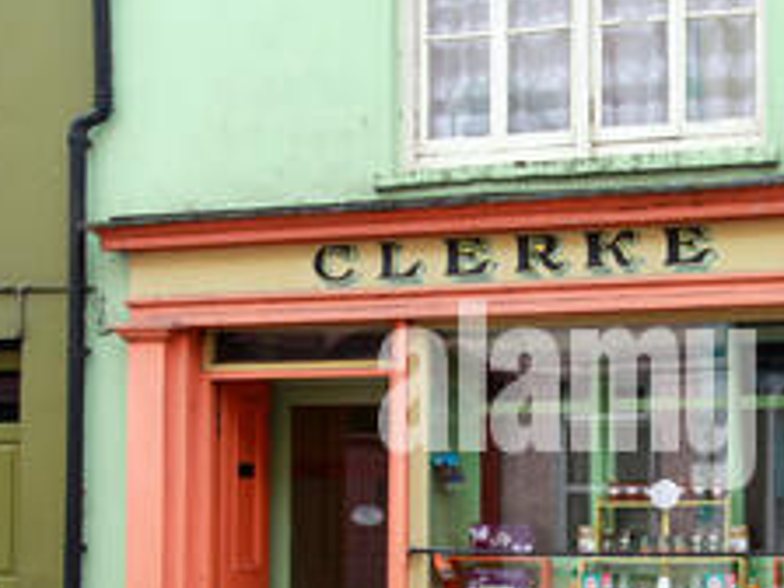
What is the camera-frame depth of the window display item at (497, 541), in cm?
969.5
